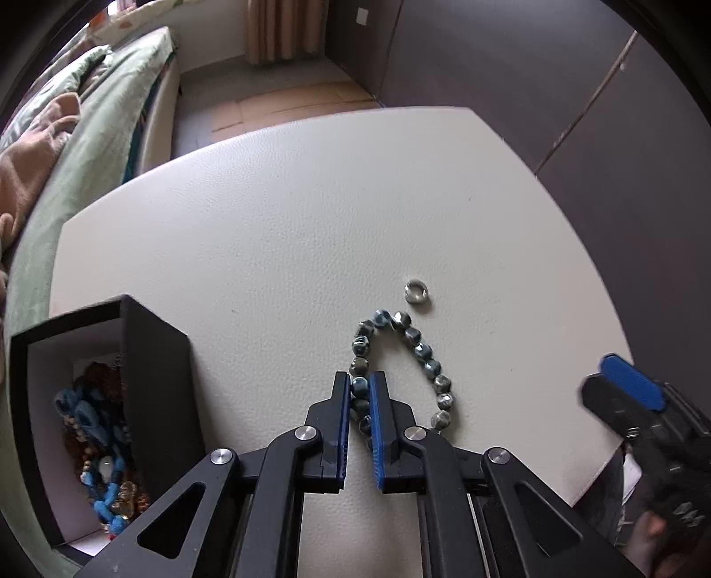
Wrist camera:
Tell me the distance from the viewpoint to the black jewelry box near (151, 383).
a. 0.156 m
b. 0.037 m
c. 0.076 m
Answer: c
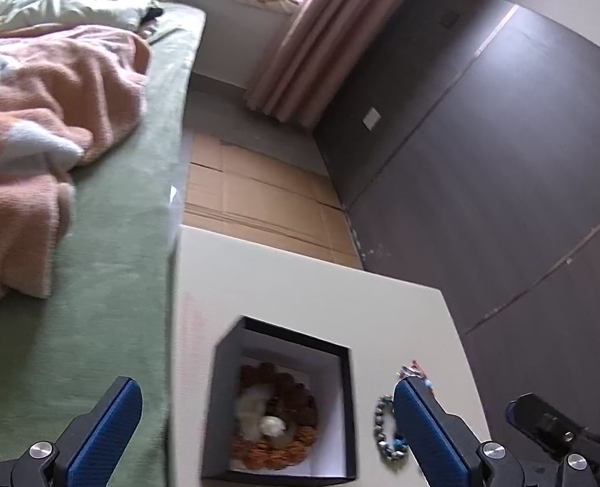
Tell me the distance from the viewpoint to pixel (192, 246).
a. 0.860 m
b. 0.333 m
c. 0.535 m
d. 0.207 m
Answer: b
